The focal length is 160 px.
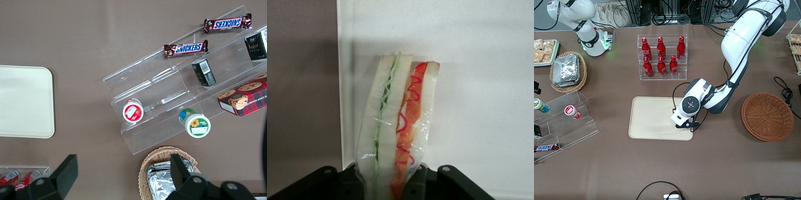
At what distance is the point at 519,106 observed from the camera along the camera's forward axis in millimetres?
188

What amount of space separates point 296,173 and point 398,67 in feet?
0.701

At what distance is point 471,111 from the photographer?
7.47 inches

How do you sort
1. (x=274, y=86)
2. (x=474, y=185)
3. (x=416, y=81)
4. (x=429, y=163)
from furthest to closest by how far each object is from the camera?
1. (x=429, y=163)
2. (x=274, y=86)
3. (x=416, y=81)
4. (x=474, y=185)

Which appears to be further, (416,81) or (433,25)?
(433,25)

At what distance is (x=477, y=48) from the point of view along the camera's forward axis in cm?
16.2

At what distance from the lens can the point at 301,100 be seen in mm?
181

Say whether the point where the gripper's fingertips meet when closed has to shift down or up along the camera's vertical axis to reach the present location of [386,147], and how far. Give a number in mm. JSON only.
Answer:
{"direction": "up", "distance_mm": 21}

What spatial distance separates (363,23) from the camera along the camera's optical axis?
0.148 m

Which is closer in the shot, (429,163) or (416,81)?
(416,81)

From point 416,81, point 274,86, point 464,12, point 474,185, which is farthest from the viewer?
point 274,86

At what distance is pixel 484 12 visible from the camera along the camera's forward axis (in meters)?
0.150

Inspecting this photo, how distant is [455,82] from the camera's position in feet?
0.576

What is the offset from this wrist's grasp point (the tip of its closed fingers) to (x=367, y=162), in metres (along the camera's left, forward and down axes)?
(0.011, -0.055, -0.012)

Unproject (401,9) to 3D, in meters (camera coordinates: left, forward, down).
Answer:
(0.000, 0.147, -0.084)

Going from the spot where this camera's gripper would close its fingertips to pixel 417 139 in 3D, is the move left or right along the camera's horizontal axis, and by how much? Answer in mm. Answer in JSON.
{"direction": "right", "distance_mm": 23}

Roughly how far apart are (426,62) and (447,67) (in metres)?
0.044

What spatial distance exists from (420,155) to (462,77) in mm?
102

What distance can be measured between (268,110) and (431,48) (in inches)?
7.69

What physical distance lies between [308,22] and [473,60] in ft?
0.545

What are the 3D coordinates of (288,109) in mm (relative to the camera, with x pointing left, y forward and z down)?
(131, 185, 9)

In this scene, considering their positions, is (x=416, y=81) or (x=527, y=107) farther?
(x=527, y=107)

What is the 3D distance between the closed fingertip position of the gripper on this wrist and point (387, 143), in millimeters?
57

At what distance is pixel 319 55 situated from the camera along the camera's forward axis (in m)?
0.163

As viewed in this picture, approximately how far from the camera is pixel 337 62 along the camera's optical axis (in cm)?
16.5

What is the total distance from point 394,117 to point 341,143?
11.9cm

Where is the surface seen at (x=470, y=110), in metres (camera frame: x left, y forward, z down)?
(-0.081, 0.189, 0.009)
